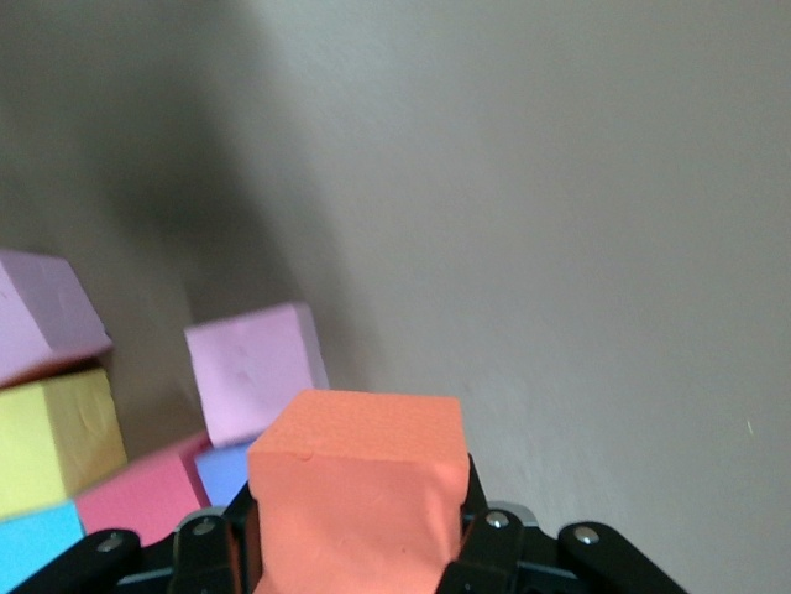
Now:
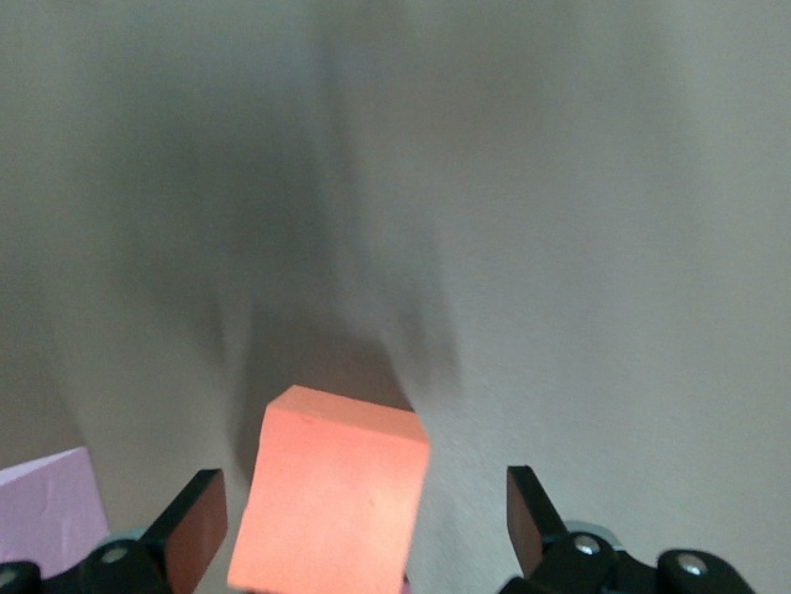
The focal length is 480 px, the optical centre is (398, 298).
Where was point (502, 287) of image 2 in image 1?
[327, 82]
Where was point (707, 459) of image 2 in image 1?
[506, 171]
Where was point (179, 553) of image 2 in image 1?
on the gripper
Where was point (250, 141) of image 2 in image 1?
[122, 20]
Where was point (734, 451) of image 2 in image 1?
[525, 161]
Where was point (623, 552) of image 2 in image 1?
on the gripper
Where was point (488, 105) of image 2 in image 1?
out of view
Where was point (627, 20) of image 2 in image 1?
out of view
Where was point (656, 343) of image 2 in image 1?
[451, 96]
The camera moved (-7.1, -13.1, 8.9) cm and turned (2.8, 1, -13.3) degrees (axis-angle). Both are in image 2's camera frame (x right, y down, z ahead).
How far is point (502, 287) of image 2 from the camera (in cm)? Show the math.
Same point in image 1: (327, 82)
Lens distortion: small
Without the rotation = (327, 82) rotated by (-2.8, -1, 13.3) degrees = (368, 98)
Shift in y = 98 − 287 = -189 px
Pixels from centre = 98 − 298 = -200 px
Depth = (focal length × move down − pixels from centre × move ahead) ÷ shift = (480 × (-13.1) − (-200) × 8.9) ÷ (-189) = (-6288 − (-1780)) ÷ (-189) = -4508 ÷ (-189) = 23.9 cm
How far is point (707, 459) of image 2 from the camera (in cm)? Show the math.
Same point in image 1: (506, 171)
Lens distortion: small
Without the rotation = (506, 171) rotated by (-2.8, -1, 13.3) degrees = (519, 223)
Shift in y = 223 − 459 = -236 px
Pixels from centre = 223 − 298 = -75 px
Depth = (focal length × move down − pixels from centre × move ahead) ÷ shift = (480 × (-13.1) − (-75) × 8.9) ÷ (-236) = (-6288 − (-667.5)) ÷ (-236) = -5620.5 ÷ (-236) = 23.8 cm
